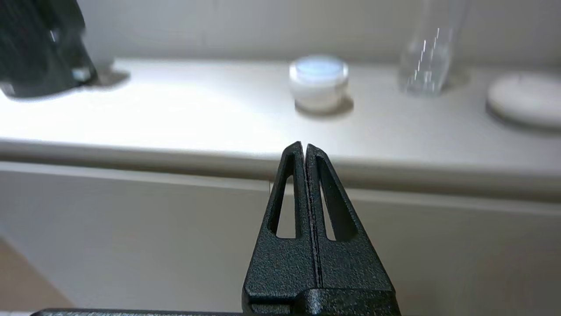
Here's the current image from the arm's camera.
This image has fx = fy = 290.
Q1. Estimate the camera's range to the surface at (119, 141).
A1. I'd say 13.2 in.

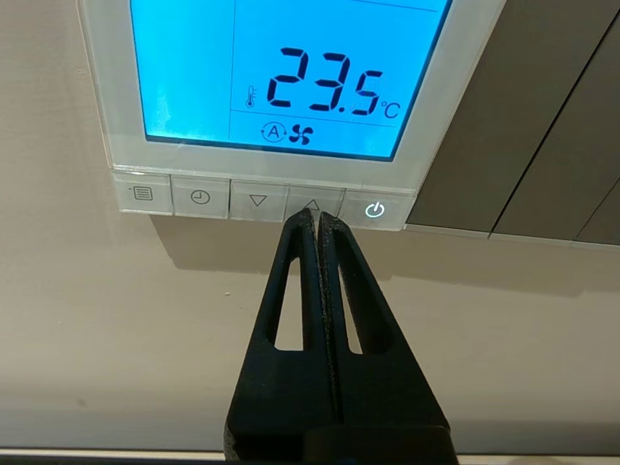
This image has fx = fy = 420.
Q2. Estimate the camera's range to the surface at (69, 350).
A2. I'd say 7.9 in.

